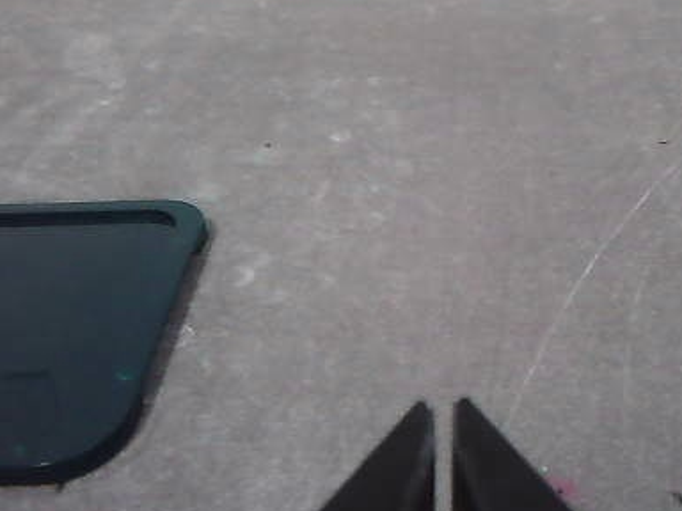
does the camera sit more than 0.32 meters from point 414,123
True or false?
True.
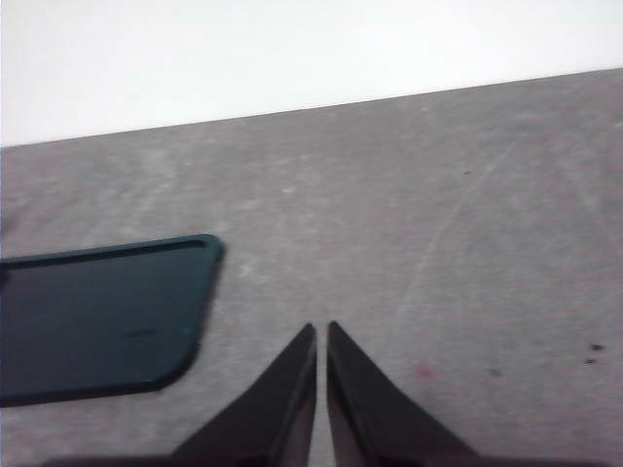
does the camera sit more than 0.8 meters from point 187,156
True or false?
False.
